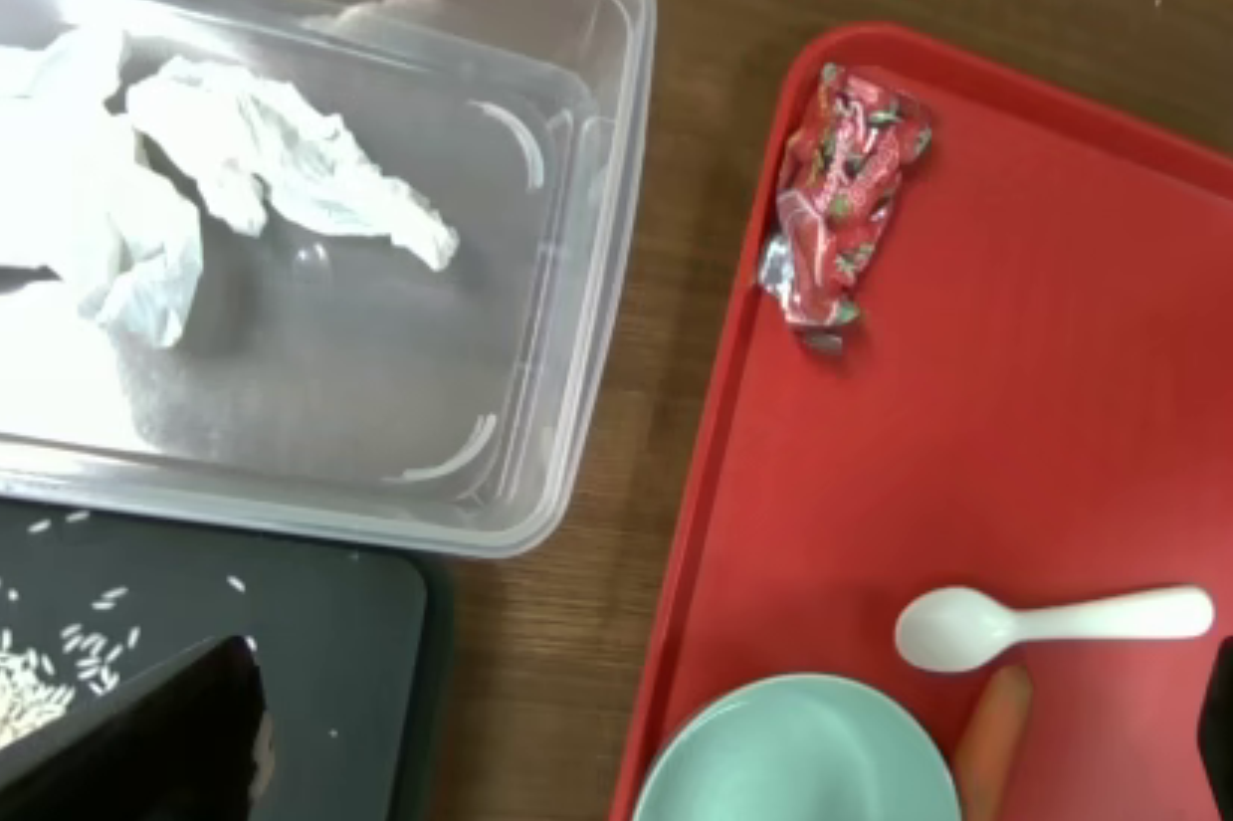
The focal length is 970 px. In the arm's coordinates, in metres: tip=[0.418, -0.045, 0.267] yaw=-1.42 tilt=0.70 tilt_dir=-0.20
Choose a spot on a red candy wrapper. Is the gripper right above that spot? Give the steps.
Red candy wrapper: pixel (864, 132)
Spot straight below the gripper: (530, 573)
Offset right in the image ≈ 0.127 m
Offset up in the image ≈ 0.179 m
Image right, in the arm's axes = (cos(yaw), sin(yaw)) = (cos(-1.42), sin(-1.42)) = (0.150, -0.989)
Image up, in the arm's axes = (-sin(yaw), cos(yaw)) = (0.989, 0.150)
Move = offset right * image right + offset up * image up = 0.127 * (0.150, -0.989) + 0.179 * (0.989, 0.150) = (0.196, -0.099) m
Goal = tip + move = (0.418, -0.045) + (0.196, -0.099) = (0.614, -0.144) m
Length of the move = sqrt(0.196^2 + (-0.099)^2) = 0.220 m
Lined up (within 0.02 m)? 0.220 >= 0.02, so no
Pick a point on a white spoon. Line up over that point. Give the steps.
White spoon: pixel (956, 628)
Spot straight below the gripper: (530, 573)
Offset right in the image ≈ 0.167 m
Offset up in the image ≈ -0.021 m
Image right, in the arm's axes = (cos(yaw), sin(yaw)) = (cos(-1.42), sin(-1.42)) = (0.150, -0.989)
Image up, in the arm's axes = (-sin(yaw), cos(yaw)) = (0.989, 0.150)
Move = offset right * image right + offset up * image up = 0.167 * (0.150, -0.989) + (-0.021) * (0.989, 0.150) = (0.004, -0.168) m
Goal = tip + move = (0.418, -0.045) + (0.004, -0.168) = (0.422, -0.213) m
Length of the move = sqrt(0.004^2 + (-0.168)^2) = 0.168 m
Lined up before moving (within 0.02 m)? 0.168 >= 0.02, so no
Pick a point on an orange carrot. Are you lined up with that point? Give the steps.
Orange carrot: pixel (989, 744)
Spot straight below the gripper: (530, 573)
Offset right in the image ≈ 0.176 m
Offset up in the image ≈ -0.065 m
Image right, in the arm's axes = (cos(yaw), sin(yaw)) = (cos(-1.42), sin(-1.42)) = (0.150, -0.989)
Image up, in the arm's axes = (-sin(yaw), cos(yaw)) = (0.989, 0.150)
Move = offset right * image right + offset up * image up = 0.176 * (0.150, -0.989) + (-0.065) * (0.989, 0.150) = (-0.038, -0.184) m
Goal = tip + move = (0.418, -0.045) + (-0.038, -0.184) = (0.380, -0.229) m
Length of the move = sqrt((-0.038)^2 + (-0.184)^2) = 0.188 m
Lined up (within 0.02 m)? 0.188 >= 0.02, so no
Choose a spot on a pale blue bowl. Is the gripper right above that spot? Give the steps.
Pale blue bowl: pixel (795, 792)
Spot straight below the gripper: (530, 573)
Offset right in the image ≈ 0.098 m
Offset up in the image ≈ -0.079 m
Image right, in the arm's axes = (cos(yaw), sin(yaw)) = (cos(-1.42), sin(-1.42)) = (0.150, -0.989)
Image up, in the arm's axes = (-sin(yaw), cos(yaw)) = (0.989, 0.150)
Move = offset right * image right + offset up * image up = 0.098 * (0.150, -0.989) + (-0.079) * (0.989, 0.150) = (-0.063, -0.109) m
Goal = tip + move = (0.418, -0.045) + (-0.063, -0.109) = (0.355, -0.154) m
Length of the move = sqrt((-0.063)^2 + (-0.109)^2) = 0.126 m
Lined up (within 0.02 m)? 0.126 >= 0.02, so no
